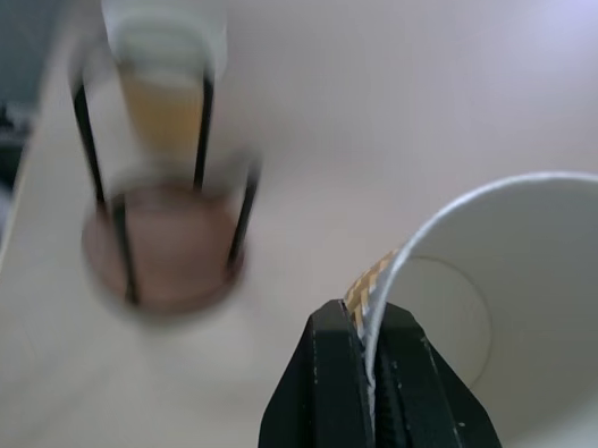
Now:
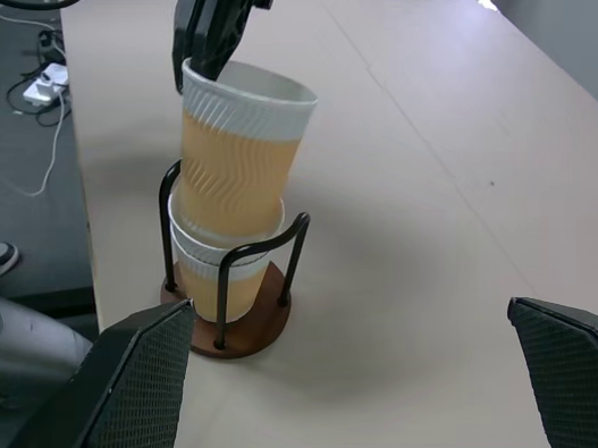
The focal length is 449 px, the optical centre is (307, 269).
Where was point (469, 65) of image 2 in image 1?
[567, 78]
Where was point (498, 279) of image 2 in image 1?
hidden
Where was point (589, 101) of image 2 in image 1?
out of view
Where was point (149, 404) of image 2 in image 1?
on the gripper
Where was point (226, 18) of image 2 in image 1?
out of view
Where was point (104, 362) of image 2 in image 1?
on the gripper
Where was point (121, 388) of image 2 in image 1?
on the gripper
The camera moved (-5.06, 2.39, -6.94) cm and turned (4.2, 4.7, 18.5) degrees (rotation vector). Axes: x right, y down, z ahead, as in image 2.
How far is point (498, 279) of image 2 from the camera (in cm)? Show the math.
In image 1: hidden, so can't triangulate
Estimated depth ≈ 44.3 cm
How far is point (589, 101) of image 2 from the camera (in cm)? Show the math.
In image 1: out of view, so can't triangulate
Estimated depth ≈ 74.4 cm
